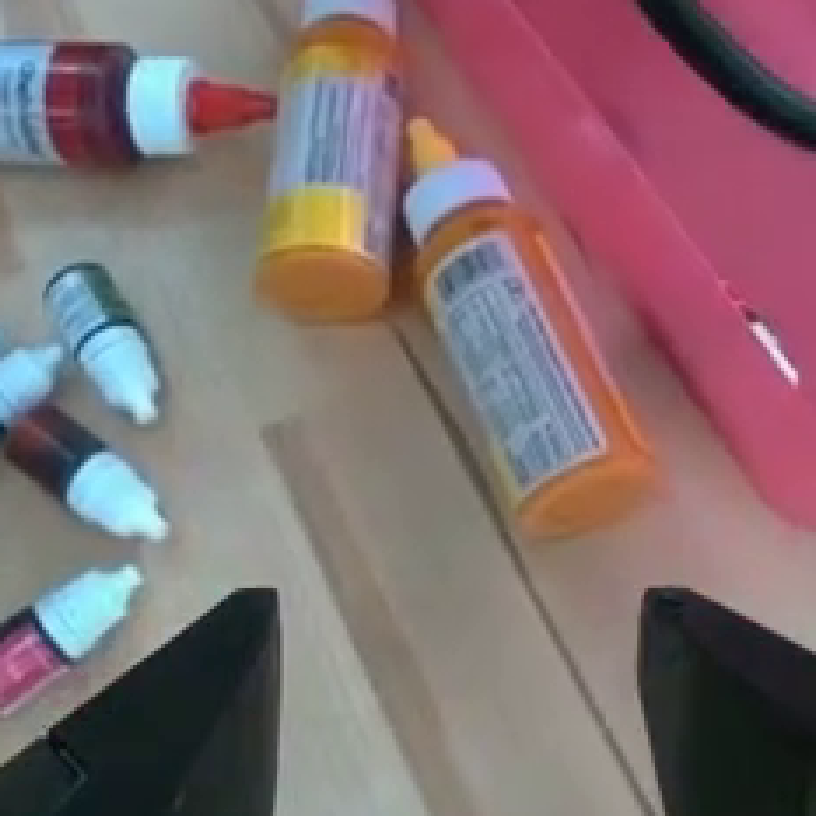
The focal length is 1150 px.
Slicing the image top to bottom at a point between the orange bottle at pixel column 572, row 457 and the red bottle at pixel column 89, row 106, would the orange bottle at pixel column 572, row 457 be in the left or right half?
Right.

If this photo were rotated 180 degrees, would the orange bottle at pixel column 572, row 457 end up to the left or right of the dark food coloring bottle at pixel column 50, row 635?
Left.

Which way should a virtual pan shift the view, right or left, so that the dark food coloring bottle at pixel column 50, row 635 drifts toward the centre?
Left.

